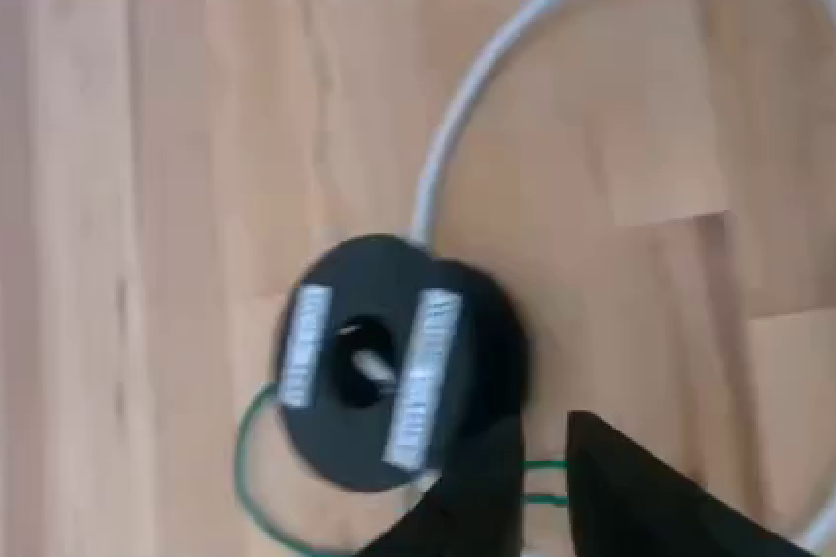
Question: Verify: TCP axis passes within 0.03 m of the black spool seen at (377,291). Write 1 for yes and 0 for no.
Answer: 0

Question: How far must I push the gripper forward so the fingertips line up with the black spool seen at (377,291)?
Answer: 6.3 cm.

